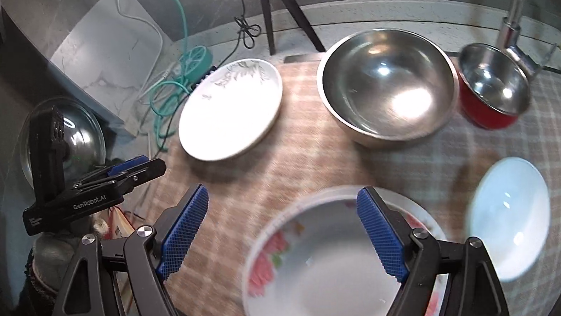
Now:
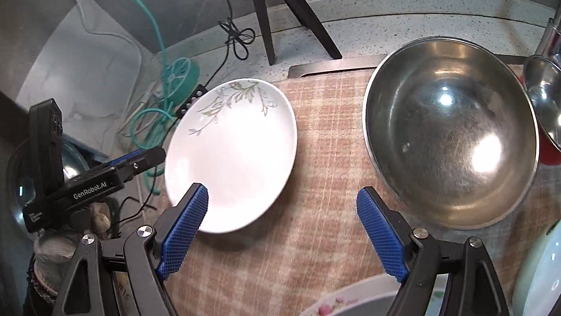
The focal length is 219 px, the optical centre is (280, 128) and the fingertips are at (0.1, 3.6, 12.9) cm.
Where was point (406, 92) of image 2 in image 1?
[355, 65]
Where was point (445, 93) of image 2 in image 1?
[385, 66]
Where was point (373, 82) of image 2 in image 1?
[328, 59]
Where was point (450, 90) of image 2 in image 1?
[389, 64]
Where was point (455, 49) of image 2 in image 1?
[394, 36]
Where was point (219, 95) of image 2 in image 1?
[229, 71]
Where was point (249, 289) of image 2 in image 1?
[232, 213]
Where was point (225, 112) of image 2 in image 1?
[232, 84]
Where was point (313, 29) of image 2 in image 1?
[305, 29]
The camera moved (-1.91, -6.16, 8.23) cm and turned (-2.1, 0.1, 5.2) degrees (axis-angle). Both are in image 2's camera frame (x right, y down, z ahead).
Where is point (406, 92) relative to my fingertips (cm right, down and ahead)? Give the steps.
In image 1: (355, 65)
Lens distortion: too large to triangulate
Depth ≈ 15.0 cm
Right of the camera ≈ 9.9 cm
Down from the camera ≈ -2.9 cm
From the fingertips = (right, down, depth) − fingertips = (9.9, -2.9, 15.0) − (0.1, 3.6, 12.9) = (9.8, -6.5, 2.1) cm
Would closing now pinch that exact spot? no
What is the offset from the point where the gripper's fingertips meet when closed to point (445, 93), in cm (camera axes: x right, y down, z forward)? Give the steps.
In image 1: (385, 66)
Lens distortion: too large to triangulate
Depth ≈ 14.2 cm
Right of the camera ≈ 13.7 cm
Down from the camera ≈ -2.9 cm
From the fingertips = (right, down, depth) − fingertips = (13.7, -2.9, 14.2) − (0.1, 3.6, 12.9) = (13.6, -6.5, 1.3) cm
Would closing now pinch that exact spot? no
